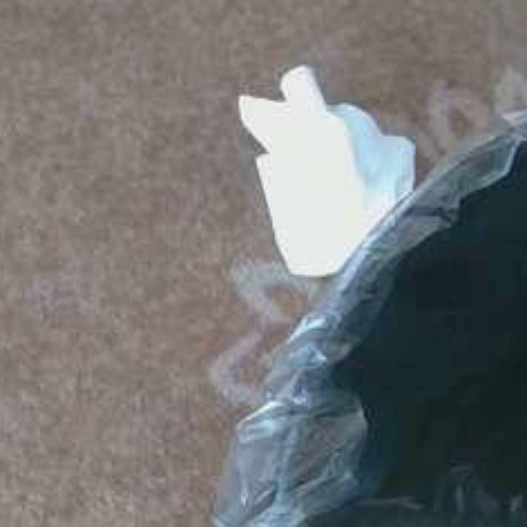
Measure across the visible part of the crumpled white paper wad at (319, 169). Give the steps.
Real span ≈ 9.2 cm
Edges: (261, 186), (414, 143)
Span in the image = √((414 − 261)² + (186 − 143)²) = 159 px
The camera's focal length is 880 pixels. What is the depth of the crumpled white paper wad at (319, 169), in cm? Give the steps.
Distance from the camera = focal length × real span ÷ span in the image = 880 × 9.2 ÷ 159 = 50.9 cm
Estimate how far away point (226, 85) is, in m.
0.543
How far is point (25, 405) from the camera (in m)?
0.473
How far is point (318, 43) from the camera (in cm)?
56.0
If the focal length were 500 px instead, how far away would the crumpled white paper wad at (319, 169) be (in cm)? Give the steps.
Distance from the camera = focal length × real span ÷ span in the image = 500 × 9.2 ÷ 159 = 28.9 cm
